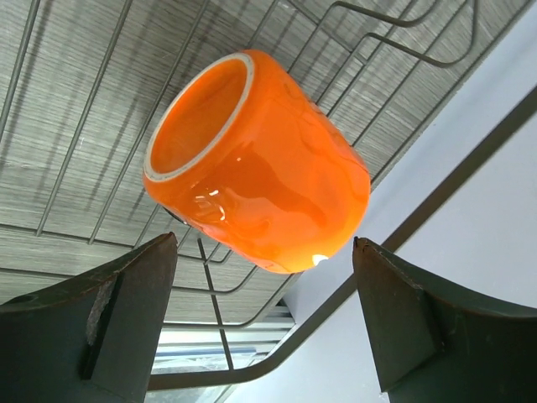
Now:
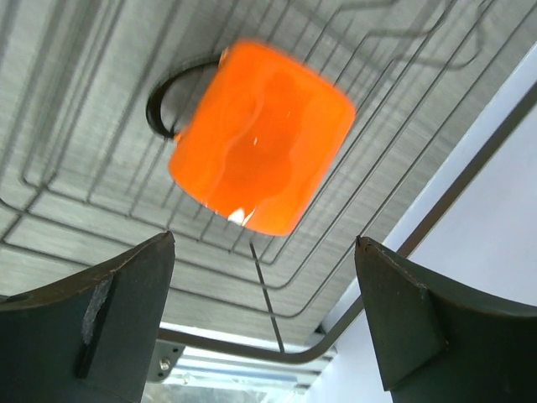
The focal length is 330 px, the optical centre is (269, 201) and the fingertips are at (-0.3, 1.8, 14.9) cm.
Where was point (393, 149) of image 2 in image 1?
[366, 136]
